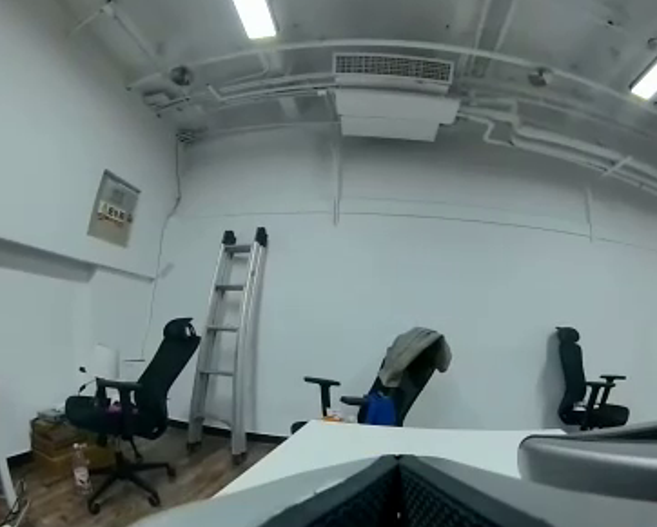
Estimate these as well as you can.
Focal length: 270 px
Check whether the surface at x=554, y=269 lies at a greater depth than the surface at x=610, y=418.
Answer: Yes.
Along the camera's depth axis, how much farther is the surface at x=318, y=139 than the surface at x=338, y=89?
Answer: 0.76 meters.
What is the depth value of the surface at x=452, y=100?
Answer: 1.92 meters.
Pick the farther one: the surface at x=507, y=407 or the surface at x=171, y=402.
Answer: The surface at x=171, y=402.
Can you measure the surface at x=452, y=100 to the surface at x=318, y=139?
Answer: 1.37 meters.
